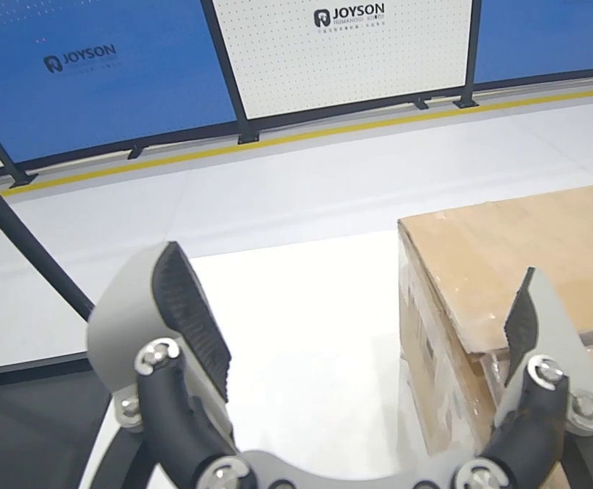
The distance between the camera and the spot at column 423, row 52 comes out to 2.05 meters.
The depth of the spot at column 127, row 33 is 1.92 meters.
The depth gap between the spot at column 145, row 359 and the farther spot at column 176, row 159 is 2.16 meters.
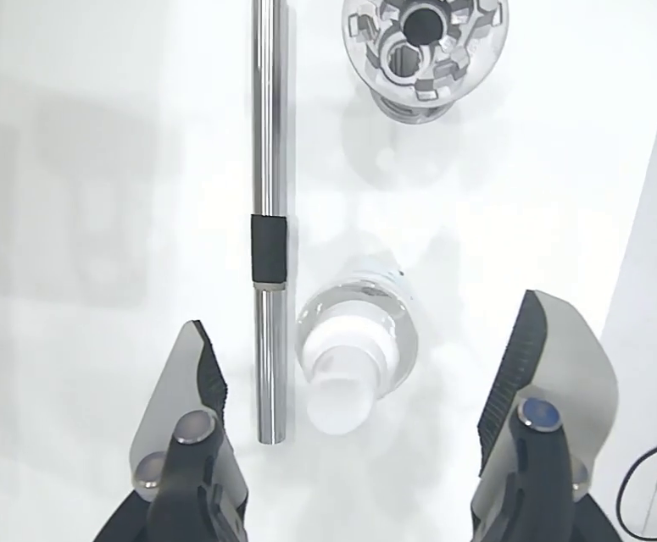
The distance between the camera and the spot at column 535, row 127 comes out to 0.20 meters.
The depth of the spot at column 69, row 397 is 0.26 meters.
The depth gap between the spot at column 478, row 113 and the farther spot at column 54, row 500 is 0.07 meters.
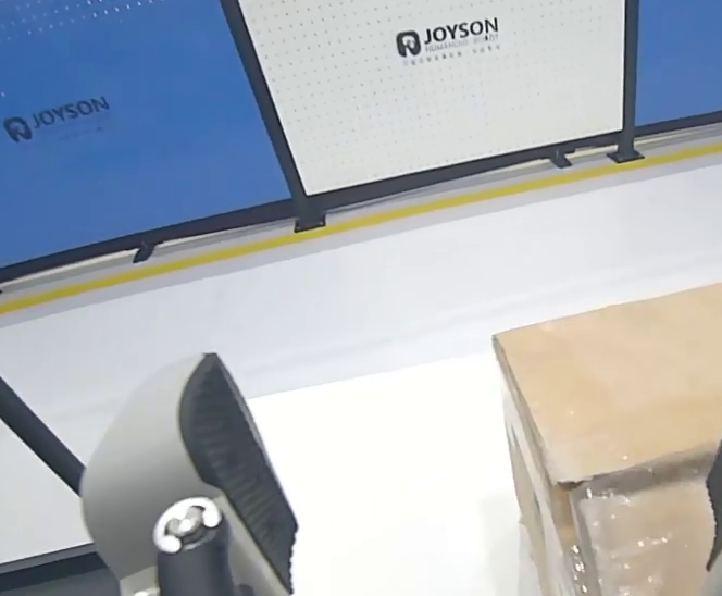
The distance between the camera and the spot at column 32, row 77 comes out to 2.11 meters.
The depth of the spot at column 144, row 286 is 2.29 meters.
The depth gap between the spot at column 34, row 528 and the farther spot at column 95, row 138 is 0.91 meters.
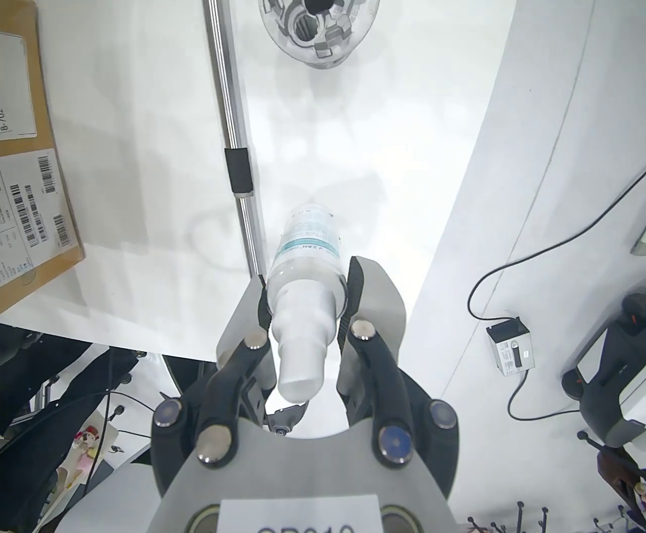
The distance between the camera and the bottle located at column 308, row 250 comes out to 0.11 meters.
The depth of the spot at column 135, row 253 is 0.26 meters.
The depth gap between the spot at column 390, row 400 and the farther spot at column 111, row 82 is 0.12 meters.
